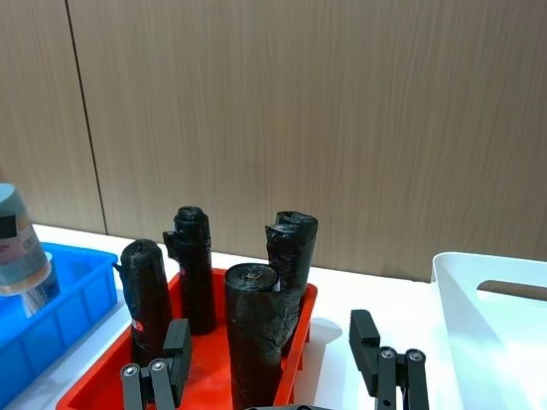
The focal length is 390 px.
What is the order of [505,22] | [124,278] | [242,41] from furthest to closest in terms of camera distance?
[242,41], [505,22], [124,278]

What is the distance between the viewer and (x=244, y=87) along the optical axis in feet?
1.893

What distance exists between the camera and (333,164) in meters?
0.581

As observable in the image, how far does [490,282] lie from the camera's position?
1.887ft

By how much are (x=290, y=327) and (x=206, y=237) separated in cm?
17.0

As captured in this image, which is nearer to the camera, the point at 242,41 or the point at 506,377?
the point at 506,377

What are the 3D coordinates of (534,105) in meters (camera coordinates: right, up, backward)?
(0.317, 0.121, -0.480)

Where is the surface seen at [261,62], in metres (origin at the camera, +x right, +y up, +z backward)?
(-0.017, 0.204, -0.557)

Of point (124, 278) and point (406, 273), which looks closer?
point (124, 278)

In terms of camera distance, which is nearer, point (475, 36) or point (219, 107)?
point (475, 36)

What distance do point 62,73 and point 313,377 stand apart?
0.624 metres

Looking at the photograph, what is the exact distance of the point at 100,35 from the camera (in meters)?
0.612

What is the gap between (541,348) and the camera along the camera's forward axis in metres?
0.450

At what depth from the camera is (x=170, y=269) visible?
25.47 inches

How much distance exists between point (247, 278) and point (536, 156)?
0.416m

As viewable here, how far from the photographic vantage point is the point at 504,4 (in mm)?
453

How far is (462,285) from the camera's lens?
1.490 ft

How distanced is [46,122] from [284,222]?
54.1cm

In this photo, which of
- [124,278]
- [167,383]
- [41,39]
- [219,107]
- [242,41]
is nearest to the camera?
[167,383]

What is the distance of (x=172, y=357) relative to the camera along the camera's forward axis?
14.5 centimetres

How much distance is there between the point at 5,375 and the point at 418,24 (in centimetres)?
60.5

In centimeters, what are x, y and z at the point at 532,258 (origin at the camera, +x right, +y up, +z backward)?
(35.8, -7.4, -54.7)

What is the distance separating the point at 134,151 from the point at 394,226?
44.9cm
